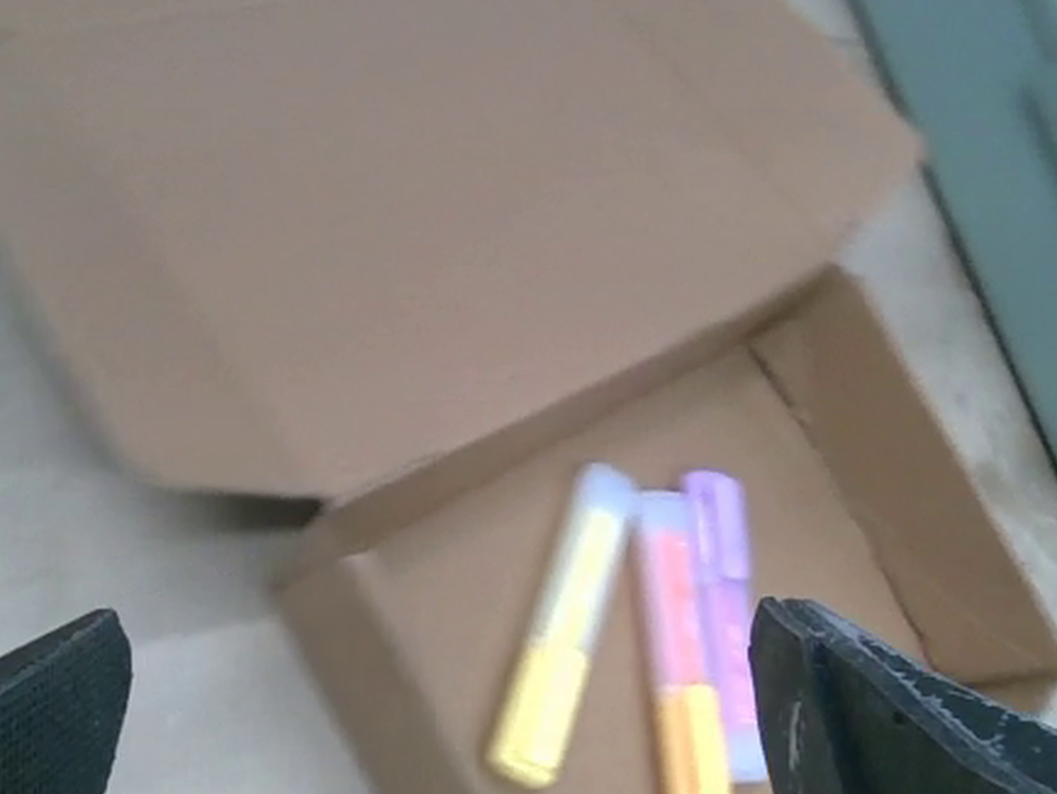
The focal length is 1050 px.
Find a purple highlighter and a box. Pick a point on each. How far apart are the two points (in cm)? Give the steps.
Purple highlighter: at (712, 493), depth ≈ 40.2 cm
Box: at (420, 176), depth ≈ 35.1 cm
Offset across the image ≈ 15.3 cm
Depth offset = 40.2 - 35.1 = 5.1 cm
Distance = sqrt(offset across the image^2 + depth offset^2) = sqrt(15.3^2 + 5.1^2) = 16.1 cm
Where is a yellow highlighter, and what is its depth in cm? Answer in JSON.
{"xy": [534, 729], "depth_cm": 33.0}
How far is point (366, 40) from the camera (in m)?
0.384
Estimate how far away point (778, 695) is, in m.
0.146
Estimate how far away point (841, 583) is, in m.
0.450
